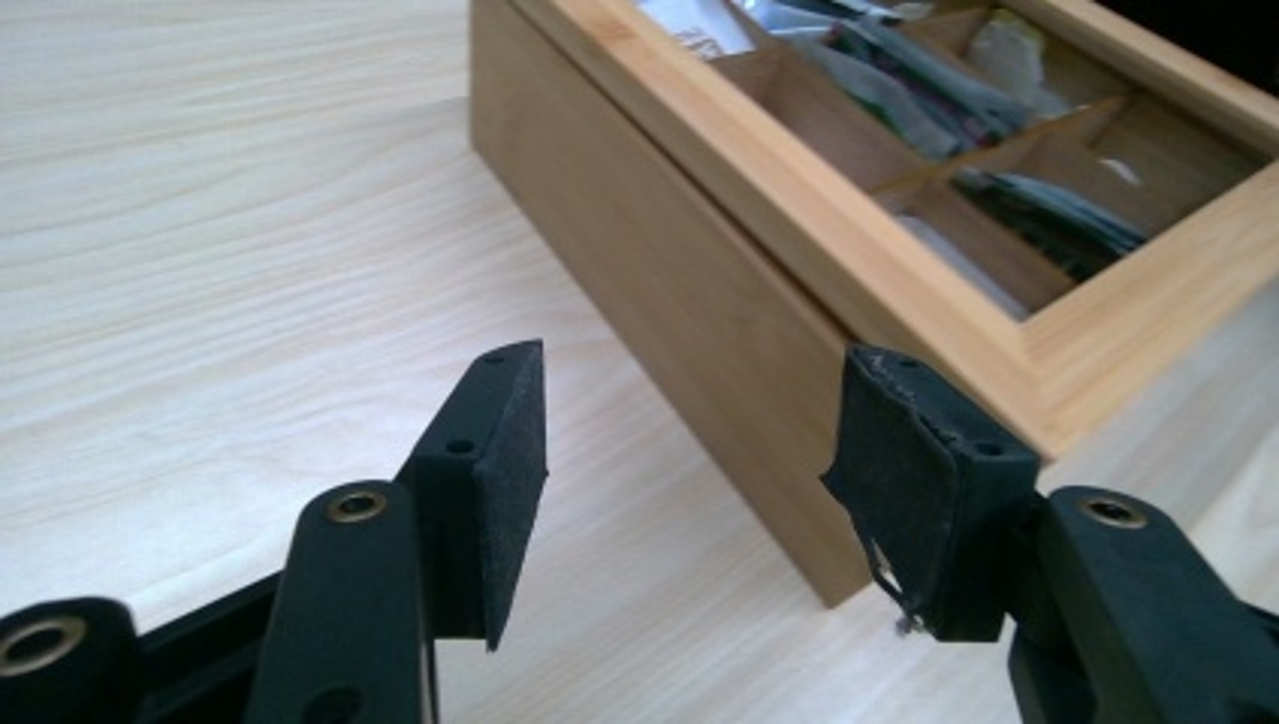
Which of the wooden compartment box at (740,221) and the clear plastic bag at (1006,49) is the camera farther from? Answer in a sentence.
Given the wooden compartment box at (740,221) and the clear plastic bag at (1006,49), the farther one from the lens is the clear plastic bag.
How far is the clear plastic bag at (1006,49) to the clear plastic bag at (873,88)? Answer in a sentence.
The estimated distance from the clear plastic bag at (873,88) to the clear plastic bag at (1006,49) is 4.2 inches.
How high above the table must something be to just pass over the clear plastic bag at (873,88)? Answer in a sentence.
The top of the clear plastic bag at (873,88) is 3.2 inches above the table.
